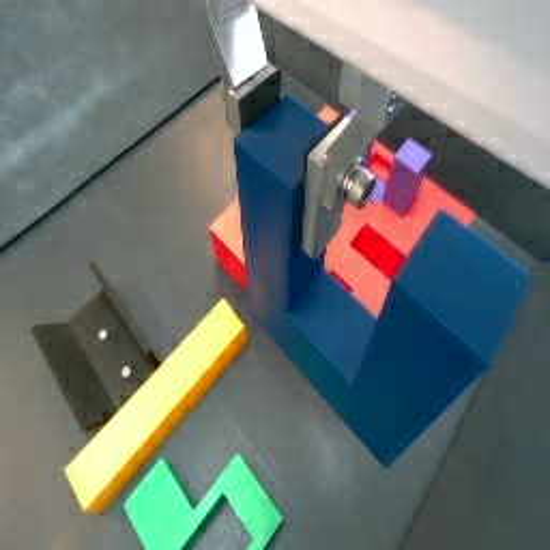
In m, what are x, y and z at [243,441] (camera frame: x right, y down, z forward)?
(-0.027, 0.134, 0.357)

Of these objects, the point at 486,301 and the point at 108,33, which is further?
the point at 108,33

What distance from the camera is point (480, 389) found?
366 millimetres

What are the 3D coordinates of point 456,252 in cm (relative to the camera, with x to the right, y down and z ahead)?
(6.2, -0.6, 10.9)

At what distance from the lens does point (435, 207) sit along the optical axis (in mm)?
411

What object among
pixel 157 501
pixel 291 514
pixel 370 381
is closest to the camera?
pixel 370 381

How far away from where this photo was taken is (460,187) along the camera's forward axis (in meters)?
0.471

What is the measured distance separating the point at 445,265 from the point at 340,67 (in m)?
0.483

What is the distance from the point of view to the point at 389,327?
0.120 metres

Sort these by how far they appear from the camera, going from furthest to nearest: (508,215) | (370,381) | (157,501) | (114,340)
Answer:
(508,215) → (114,340) → (157,501) → (370,381)

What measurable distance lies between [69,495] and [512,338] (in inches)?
19.68

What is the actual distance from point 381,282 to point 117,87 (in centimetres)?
45.7

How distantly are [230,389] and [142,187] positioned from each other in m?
0.277

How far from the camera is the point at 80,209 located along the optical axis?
0.493 meters

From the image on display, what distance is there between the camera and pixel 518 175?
0.409 m

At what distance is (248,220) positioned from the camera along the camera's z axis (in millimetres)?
161

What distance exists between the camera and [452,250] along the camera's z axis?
0.110 meters

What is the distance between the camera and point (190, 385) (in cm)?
34.5

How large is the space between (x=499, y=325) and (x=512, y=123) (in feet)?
0.193

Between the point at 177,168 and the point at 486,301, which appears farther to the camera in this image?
the point at 177,168

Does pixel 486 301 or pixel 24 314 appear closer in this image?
pixel 486 301

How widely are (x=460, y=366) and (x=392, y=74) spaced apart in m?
0.070

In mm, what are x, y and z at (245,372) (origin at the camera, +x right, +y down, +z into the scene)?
(-26, 85, 388)
